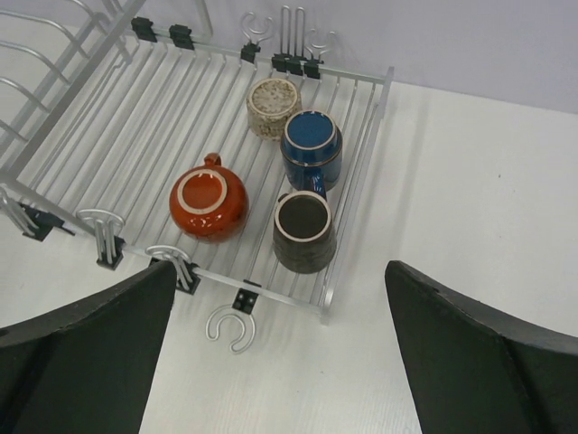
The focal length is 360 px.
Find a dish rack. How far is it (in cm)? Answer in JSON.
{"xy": [127, 112], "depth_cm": 52.8}
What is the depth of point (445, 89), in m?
0.509
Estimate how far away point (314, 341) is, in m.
0.390
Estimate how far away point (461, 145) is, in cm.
47.5
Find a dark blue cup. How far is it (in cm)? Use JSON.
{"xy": [312, 140], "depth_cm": 34.2}
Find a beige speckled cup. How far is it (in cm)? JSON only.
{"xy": [274, 99], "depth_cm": 42.0}
